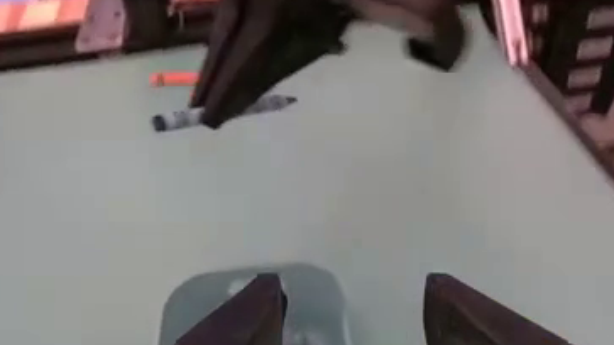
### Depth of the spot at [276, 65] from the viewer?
~27.9 cm

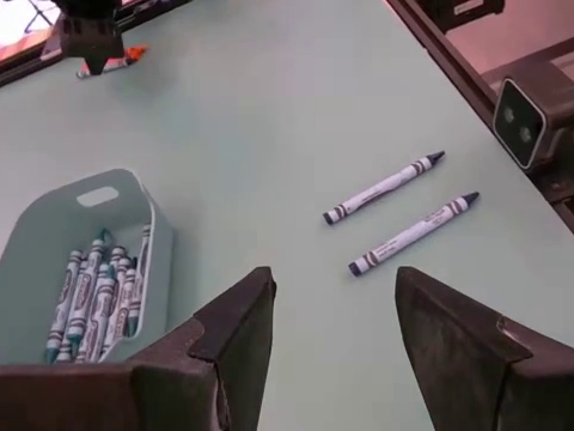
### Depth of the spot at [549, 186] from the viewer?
~22.8 cm

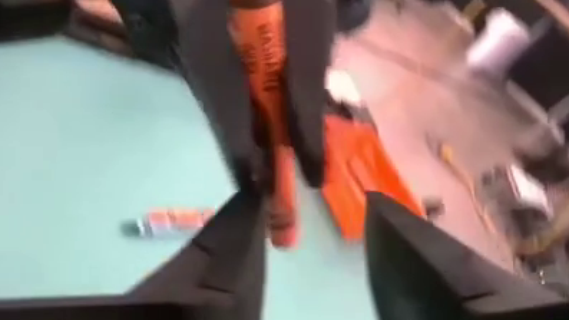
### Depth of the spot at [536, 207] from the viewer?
~313.0 cm

